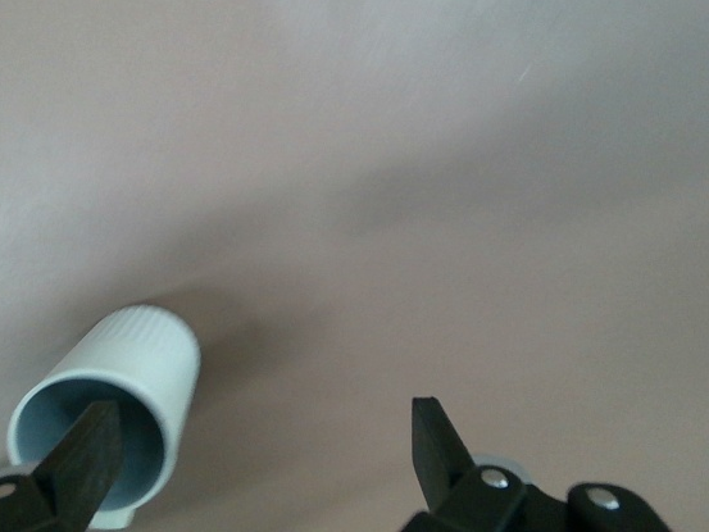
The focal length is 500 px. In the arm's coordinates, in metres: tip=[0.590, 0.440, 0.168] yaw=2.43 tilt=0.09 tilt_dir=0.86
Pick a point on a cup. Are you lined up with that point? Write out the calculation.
Cup: at (145, 359)
Going straight down, the gripper lands at: (282, 263)
Gap right in the image ≈ -0.072 m
Gap up in the image ≈ -0.030 m
Image right, in the arm's axes = (cos(yaw), sin(yaw)) = (cos(2.43), sin(2.43)) = (-0.757, 0.653)
Image up, in the arm's axes = (-sin(yaw), cos(yaw)) = (-0.653, -0.757)
Move = gap right × image right + gap up × image up = -0.072 × (-0.757, 0.653) + (-0.030) × (-0.653, -0.757) = (0.074, -0.024) m
Target = tip + move = (0.590, 0.440) + (0.074, -0.024) = (0.664, 0.416) m
Length of the move = √(0.074² + (-0.024)²) = 0.078 m
Lined up (within 0.02 m)? 0.078 ≥ 0.02, so no
